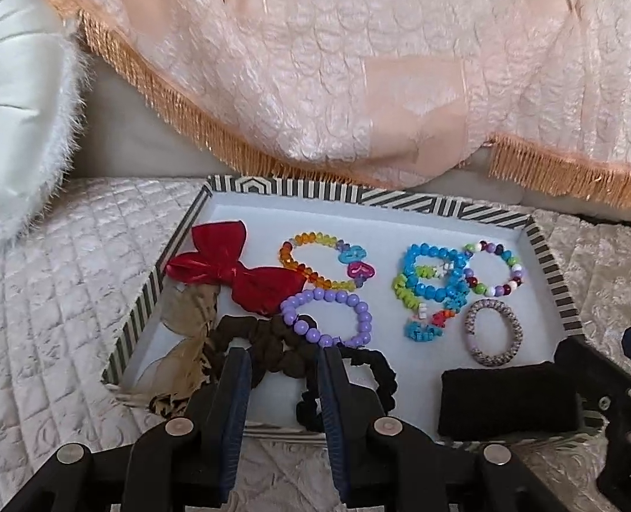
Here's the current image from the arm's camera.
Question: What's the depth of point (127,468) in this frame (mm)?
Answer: 64 millimeters, roughly.

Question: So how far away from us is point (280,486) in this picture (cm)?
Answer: It's roughly 17.9 centimeters from the lens.

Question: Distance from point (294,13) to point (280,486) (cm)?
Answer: Straight line: 40.8 centimeters.

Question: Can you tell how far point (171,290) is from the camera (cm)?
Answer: Approximately 25.3 centimeters.

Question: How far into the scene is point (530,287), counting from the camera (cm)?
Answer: 29.6 centimeters.

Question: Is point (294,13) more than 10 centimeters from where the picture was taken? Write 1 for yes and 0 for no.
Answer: 1

